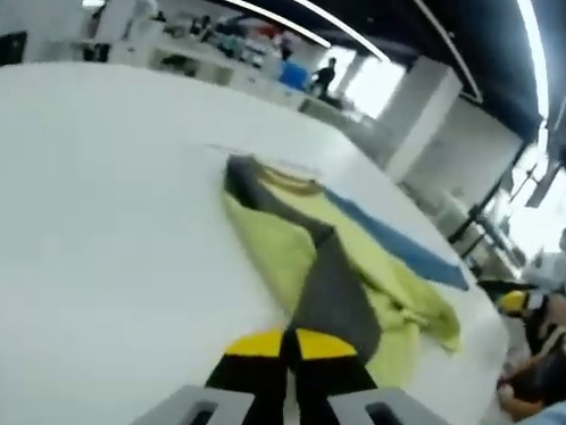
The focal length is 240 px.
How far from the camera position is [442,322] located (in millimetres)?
265

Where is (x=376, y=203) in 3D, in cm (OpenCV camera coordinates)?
(22.8, -2.3, 55.9)

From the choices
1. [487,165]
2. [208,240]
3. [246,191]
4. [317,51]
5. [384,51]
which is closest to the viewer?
[208,240]

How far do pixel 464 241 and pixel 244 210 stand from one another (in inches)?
85.06

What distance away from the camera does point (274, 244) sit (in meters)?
0.25

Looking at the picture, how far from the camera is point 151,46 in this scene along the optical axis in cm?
147.0

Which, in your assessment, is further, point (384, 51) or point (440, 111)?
point (384, 51)

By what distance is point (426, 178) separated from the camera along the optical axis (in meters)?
4.36

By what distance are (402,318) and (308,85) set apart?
2848 mm

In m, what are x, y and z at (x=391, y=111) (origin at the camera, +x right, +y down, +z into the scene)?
(2.077, -1.979, 4.059)

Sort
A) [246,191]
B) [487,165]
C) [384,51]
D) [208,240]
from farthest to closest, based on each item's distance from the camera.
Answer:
1. [384,51]
2. [487,165]
3. [246,191]
4. [208,240]

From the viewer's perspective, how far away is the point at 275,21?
14.960 ft

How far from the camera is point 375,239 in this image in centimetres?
40.1

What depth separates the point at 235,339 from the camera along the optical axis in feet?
0.55

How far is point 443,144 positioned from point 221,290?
5.36 meters

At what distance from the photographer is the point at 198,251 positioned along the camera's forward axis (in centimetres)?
22.0

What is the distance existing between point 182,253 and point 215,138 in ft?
0.94

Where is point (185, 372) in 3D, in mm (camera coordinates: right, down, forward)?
(-69, 110, 131)

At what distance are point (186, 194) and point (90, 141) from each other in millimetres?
188

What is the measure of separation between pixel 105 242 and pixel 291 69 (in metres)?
2.75

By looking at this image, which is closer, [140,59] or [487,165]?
[140,59]

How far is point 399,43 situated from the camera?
382.6 cm

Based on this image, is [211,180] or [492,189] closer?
[211,180]
